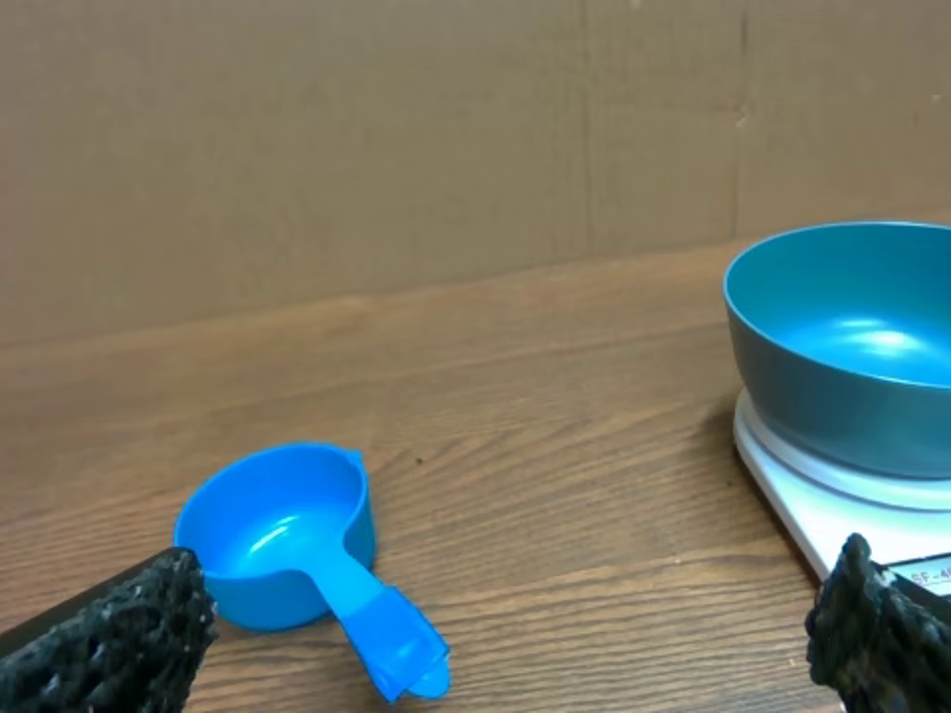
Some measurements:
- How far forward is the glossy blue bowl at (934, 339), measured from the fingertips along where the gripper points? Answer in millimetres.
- 253 millimetres from the fingertips.
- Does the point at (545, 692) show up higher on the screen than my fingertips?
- No.
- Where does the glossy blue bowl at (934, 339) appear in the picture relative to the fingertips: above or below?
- The glossy blue bowl at (934, 339) appears above the fingertips in the picture.
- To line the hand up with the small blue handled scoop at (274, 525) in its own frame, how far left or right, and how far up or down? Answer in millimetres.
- Shift 131 millimetres left and 154 millimetres down.
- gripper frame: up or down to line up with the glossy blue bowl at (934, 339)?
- It's down.
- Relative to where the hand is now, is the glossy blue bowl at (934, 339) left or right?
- Right, no doubt.
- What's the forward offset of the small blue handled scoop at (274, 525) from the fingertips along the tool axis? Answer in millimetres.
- About 191 millimetres along the axis.
